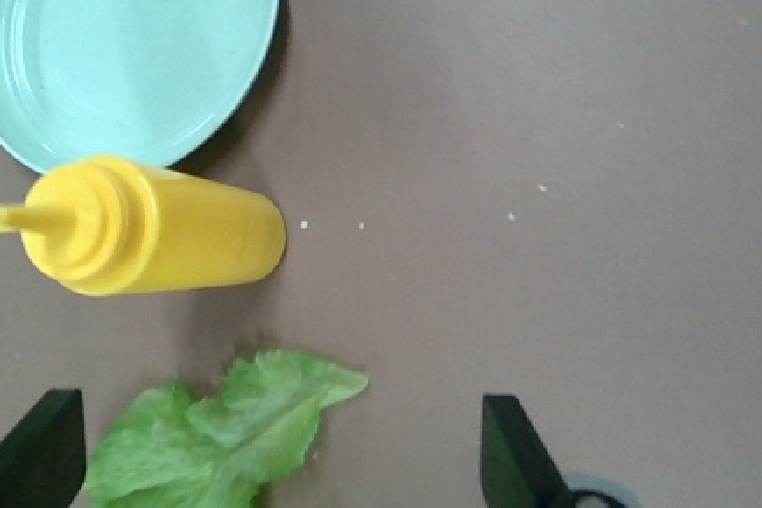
**Question:** Which way should the lettuce leaf slide to reach the farther side edge of the photo, left or right?
(A) right
(B) left
**Answer:** (A)

**Question:** After a left-right mirror of this image, would the bottle at pixel [109, 225] sit in the left or right half?
(A) left
(B) right
**Answer:** (B)

**Question:** If the camera were focused on the bottle at pixel [109, 225], would switching to the lettuce leaf mean focusing farther away?
(A) no
(B) yes
**Answer:** (B)

**Question:** Calling sorted(objects, key=lambda o: o.y) on pixel coordinates with y pointing down, which is first, the lettuce leaf or the bottle at pixel [109, 225]?
(A) the lettuce leaf
(B) the bottle
**Answer:** (B)

**Question:** Which side should I shove the lettuce leaf from, right or left, so it slides out of the frame across the closer side edge?
(A) right
(B) left
**Answer:** (A)

**Question:** Does reaching the lettuce leaf with the camera take a longer move than reaching the bottle at pixel [109, 225]?
(A) yes
(B) no
**Answer:** (A)

